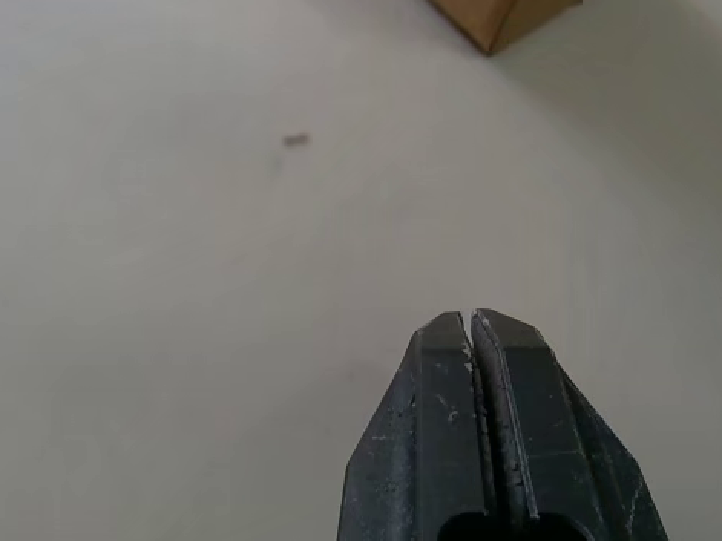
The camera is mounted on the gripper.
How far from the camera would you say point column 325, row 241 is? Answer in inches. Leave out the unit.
4.9
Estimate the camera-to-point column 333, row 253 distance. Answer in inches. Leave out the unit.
4.9
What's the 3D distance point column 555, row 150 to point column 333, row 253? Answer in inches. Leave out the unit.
2.8
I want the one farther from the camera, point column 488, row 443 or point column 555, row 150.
point column 555, row 150
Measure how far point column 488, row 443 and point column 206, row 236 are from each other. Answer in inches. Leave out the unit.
2.9
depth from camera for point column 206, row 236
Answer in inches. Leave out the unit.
4.7
